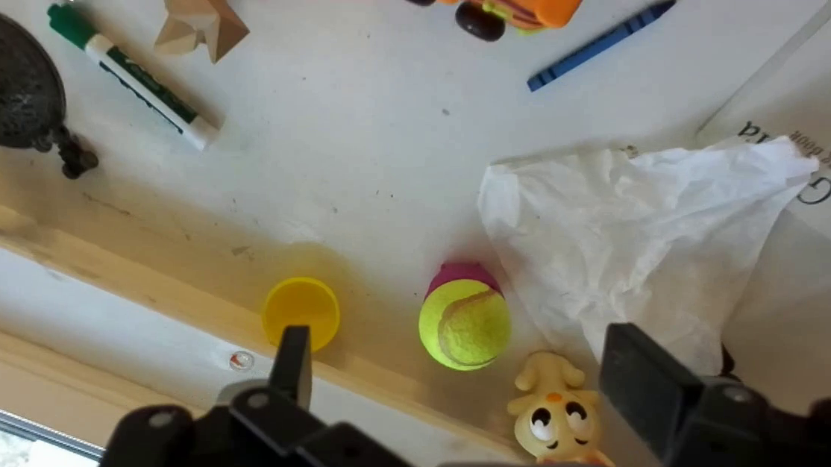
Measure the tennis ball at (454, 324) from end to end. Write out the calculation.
Real size ≈ 6.0 cm
Endpoints: (419, 324), (511, 324)
Apparent size = 511 - 419 = 92 px
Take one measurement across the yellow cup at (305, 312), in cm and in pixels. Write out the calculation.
Real size ≈ 5.8 cm
Endpoints: (264, 307), (340, 318)
Apparent size = √((340 - 264)² + (318 - 307)²) = 77 px
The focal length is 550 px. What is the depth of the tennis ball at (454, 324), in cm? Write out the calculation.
Distance = focal length · real size / apparent size = 550 · 6.0 / 92 = 35.9 cm
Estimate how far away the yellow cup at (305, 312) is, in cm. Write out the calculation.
Distance = focal length · real size / apparent size = 550 · 5.8 / 77 = 41.4 cm
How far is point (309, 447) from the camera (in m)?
0.093
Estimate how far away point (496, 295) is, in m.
0.369
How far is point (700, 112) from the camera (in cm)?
33.3
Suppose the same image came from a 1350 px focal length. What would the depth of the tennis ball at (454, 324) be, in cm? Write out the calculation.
Distance = focal length · real size / apparent size = 1350 · 6.0 / 92 = 88.0 cm
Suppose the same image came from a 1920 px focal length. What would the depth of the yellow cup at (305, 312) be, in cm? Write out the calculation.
Distance = focal length · real size / apparent size = 1920 · 5.8 / 77 = 144.6 cm
